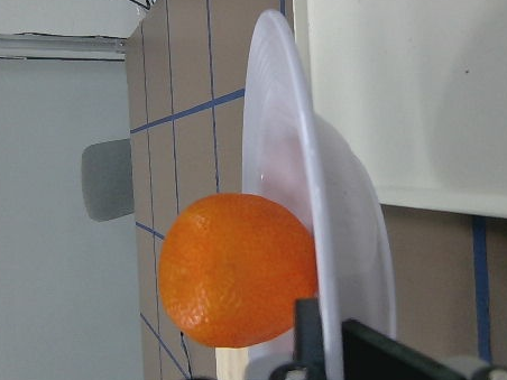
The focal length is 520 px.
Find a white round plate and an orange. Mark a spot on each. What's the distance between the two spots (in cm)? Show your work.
White round plate: pixel (349, 237), depth ≈ 20.0 cm
Orange: pixel (237, 261), depth ≈ 20.7 cm
Offset in the image plane ≈ 4.5 cm
Depth offset = 20.7 − 20.0 = 0.7 cm
Distance = √(offset in the image plane² + depth offset²) = √(4.5² + 0.7²) = 4.6 cm
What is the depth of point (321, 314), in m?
0.145
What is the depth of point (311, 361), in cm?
12.3
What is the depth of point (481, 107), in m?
0.292
